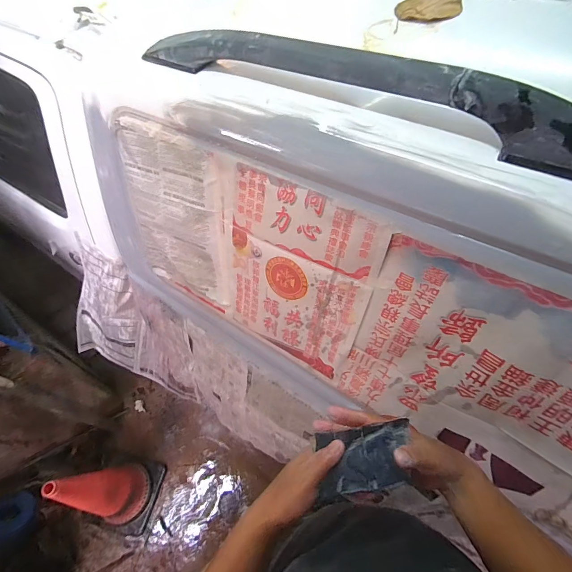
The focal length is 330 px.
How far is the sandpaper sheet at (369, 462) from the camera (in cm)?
39.1
